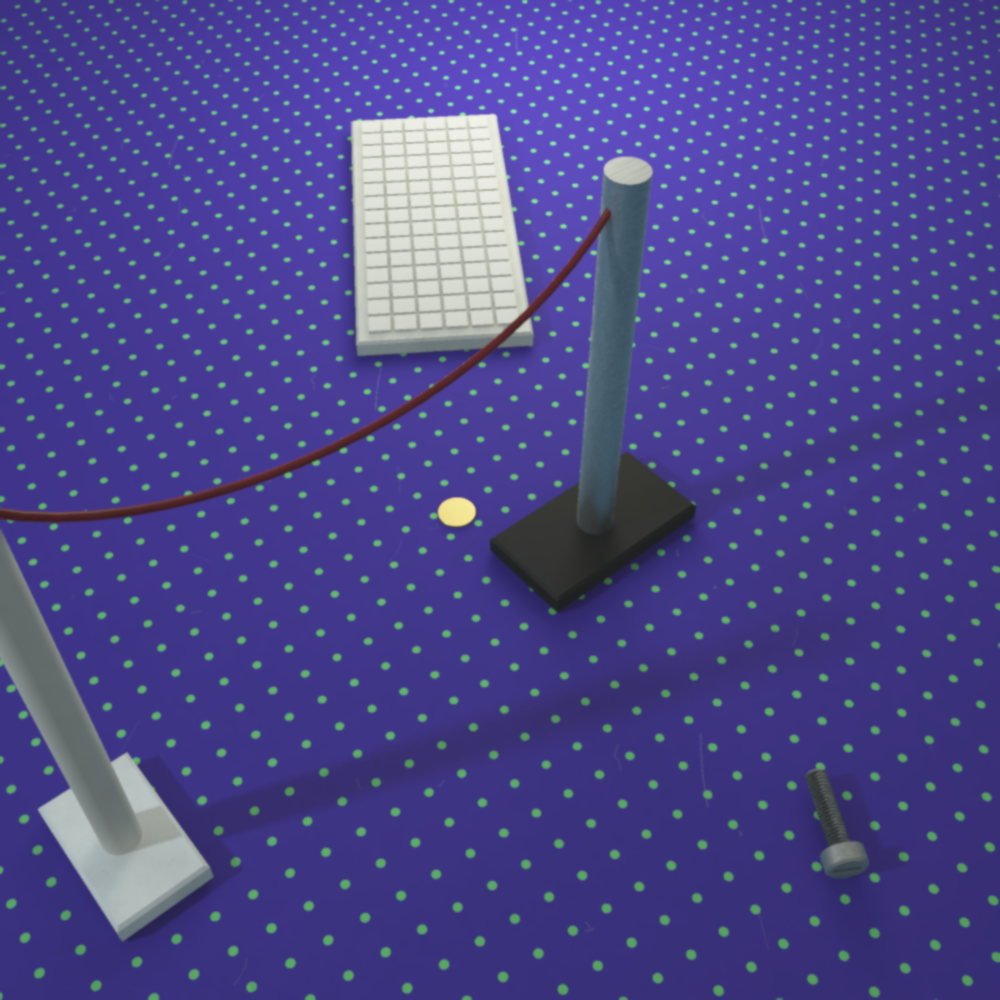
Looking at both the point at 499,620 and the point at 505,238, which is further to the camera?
the point at 505,238

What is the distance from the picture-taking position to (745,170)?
1063 mm

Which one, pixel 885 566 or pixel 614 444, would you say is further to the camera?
pixel 885 566

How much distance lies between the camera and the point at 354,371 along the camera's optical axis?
0.890 meters

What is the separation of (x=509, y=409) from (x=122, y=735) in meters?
0.344

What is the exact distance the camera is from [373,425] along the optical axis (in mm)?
568

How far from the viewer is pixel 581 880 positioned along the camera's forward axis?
634mm

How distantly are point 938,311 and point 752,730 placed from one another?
417 mm

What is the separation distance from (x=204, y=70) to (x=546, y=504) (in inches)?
25.50

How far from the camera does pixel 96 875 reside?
0.619 m

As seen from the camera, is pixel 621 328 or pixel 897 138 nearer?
pixel 621 328

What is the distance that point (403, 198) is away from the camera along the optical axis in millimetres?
1004

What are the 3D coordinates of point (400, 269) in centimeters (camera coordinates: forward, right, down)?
(94.2, -7.7, -17.8)

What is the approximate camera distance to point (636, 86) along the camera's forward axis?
1.154 metres

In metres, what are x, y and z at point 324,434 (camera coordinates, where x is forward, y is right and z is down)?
(0.848, -0.122, -0.046)

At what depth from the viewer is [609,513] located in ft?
2.488

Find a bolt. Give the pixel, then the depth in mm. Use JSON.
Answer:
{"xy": [839, 843], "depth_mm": 624}

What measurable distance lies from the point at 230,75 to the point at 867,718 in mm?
848
